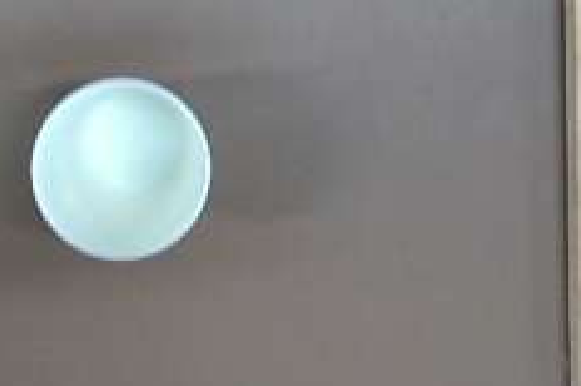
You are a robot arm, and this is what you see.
Input: For a 0.06 meters opening, is the white cup narrow enough?
Output: no
Input: camera to the white cup distance pls
Answer in m. Tell me briefly.
Output: Around 0.489 meters.
